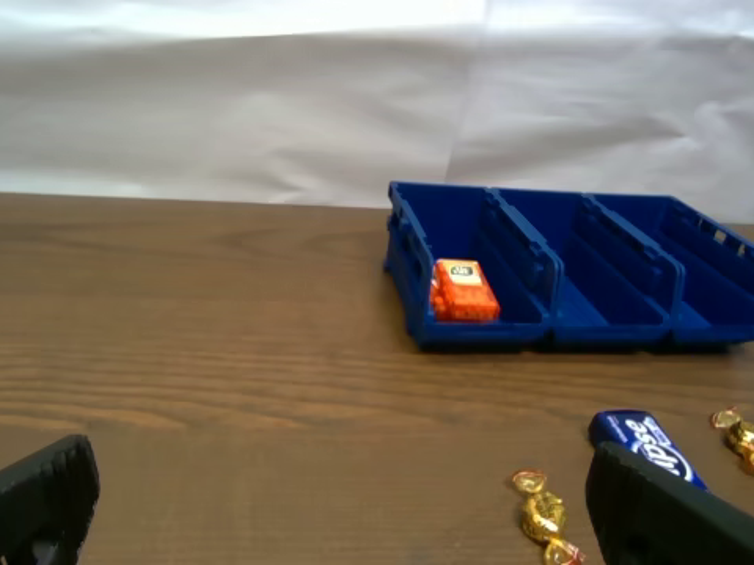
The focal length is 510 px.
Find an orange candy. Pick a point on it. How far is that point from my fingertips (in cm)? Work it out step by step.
Where the fingertips would meet: at (332, 472), depth ≈ 9.6 cm
Orange candy: at (462, 300), depth ≈ 38.5 cm
Forward = object depth - fingertip depth = 38.5 - 9.6 = 28.9 cm
Right of the fingertips ≈ 9.9 cm
Down from the fingertips ≈ -2.3 cm
Total distance = sqrt(forward^2 + right^2 + down^2) = sqrt(28.9^2 + 9.9^2 + (-2.3)^2) = 30.6 cm
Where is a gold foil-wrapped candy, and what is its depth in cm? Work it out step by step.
Position in the image: (542, 520)
Opposite edges: (522, 527), (564, 511)
Span in pixels = sqrt((564 - 522)^2 + (527 - 511)^2) = 45 px
Real span ≈ 2.5 cm
Distance from the camera = focal length * real span / span in pixels = 510 * 2.5 / 45 = 28.3 cm
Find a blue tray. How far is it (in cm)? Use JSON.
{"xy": [616, 272], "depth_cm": 44.1}
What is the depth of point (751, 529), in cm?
6.4
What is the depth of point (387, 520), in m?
0.274
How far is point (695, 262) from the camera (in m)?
0.465
